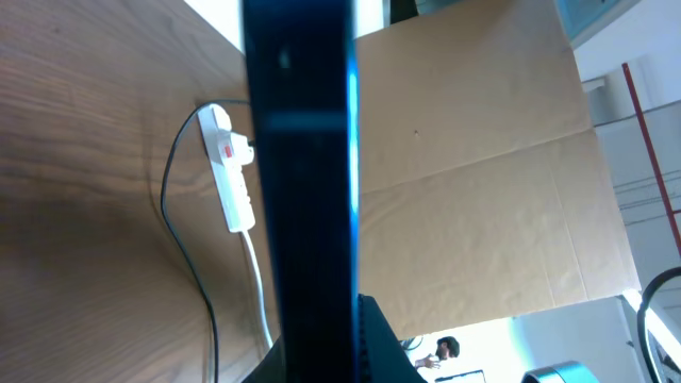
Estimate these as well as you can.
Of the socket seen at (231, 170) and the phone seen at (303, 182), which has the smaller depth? That's the phone.
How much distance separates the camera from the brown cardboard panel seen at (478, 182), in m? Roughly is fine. 0.88 m or so.
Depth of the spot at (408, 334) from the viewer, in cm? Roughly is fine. It's about 92 cm away.
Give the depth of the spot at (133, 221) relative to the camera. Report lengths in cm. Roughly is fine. Looks like 35 cm.
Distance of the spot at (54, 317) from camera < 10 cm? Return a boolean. False
